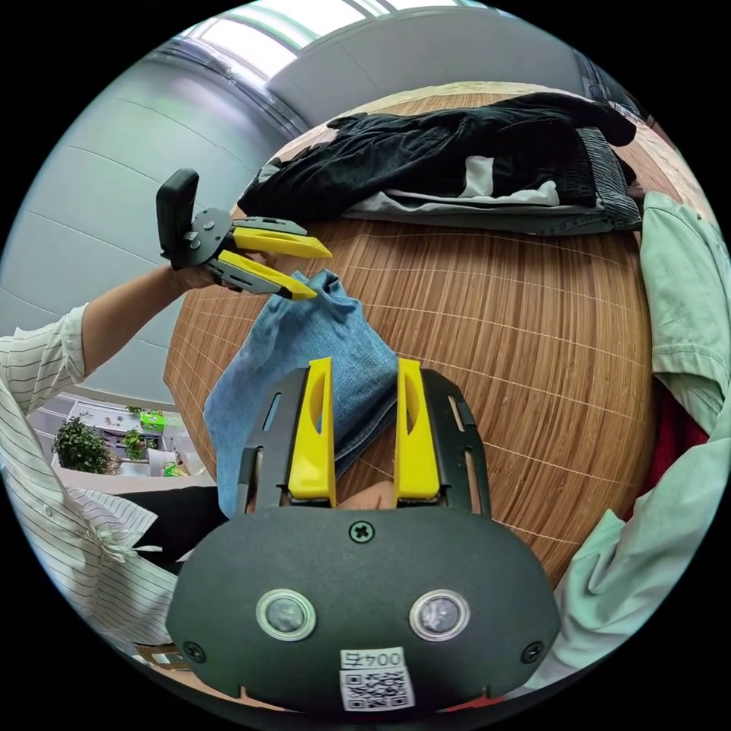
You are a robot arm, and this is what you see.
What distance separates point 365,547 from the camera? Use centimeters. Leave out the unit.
4.2

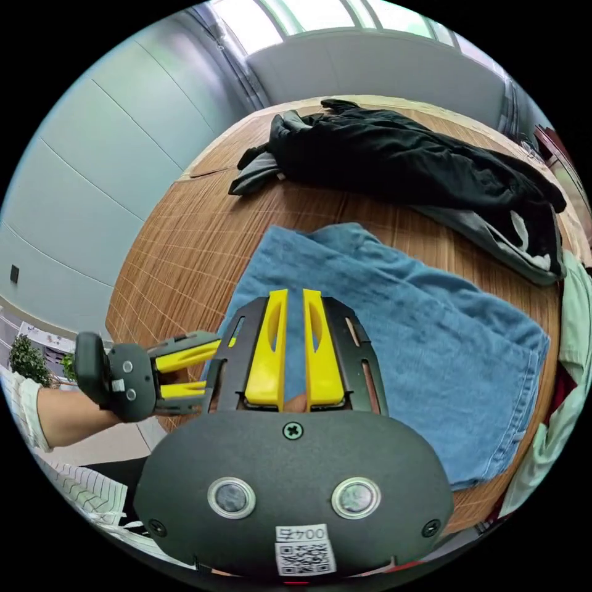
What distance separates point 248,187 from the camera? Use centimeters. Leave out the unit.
38.4

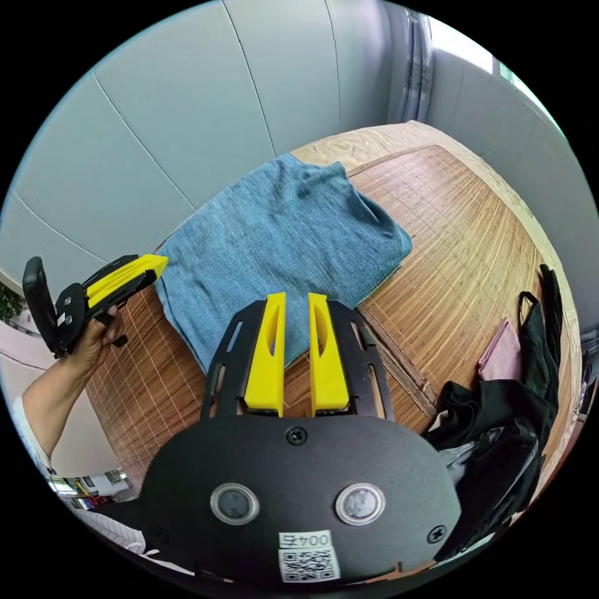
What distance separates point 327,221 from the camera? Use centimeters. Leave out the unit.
23.1

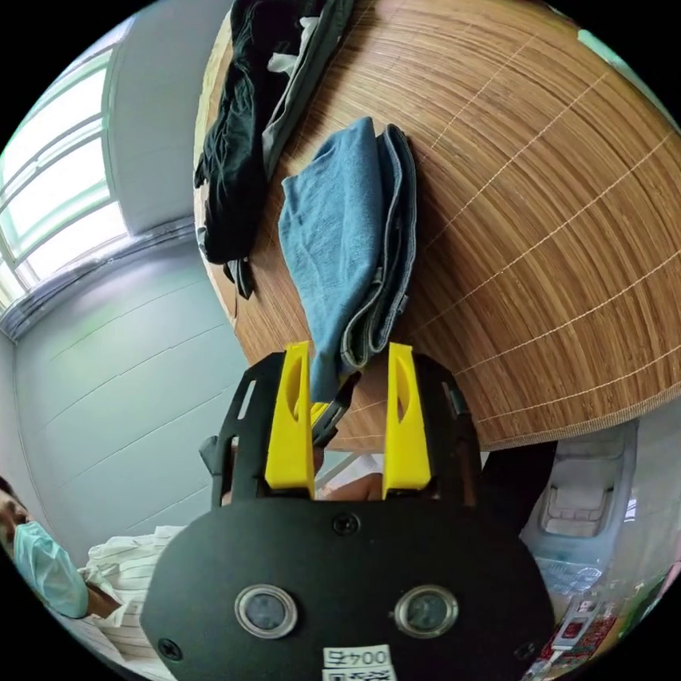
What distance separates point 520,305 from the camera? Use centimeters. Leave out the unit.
17.4

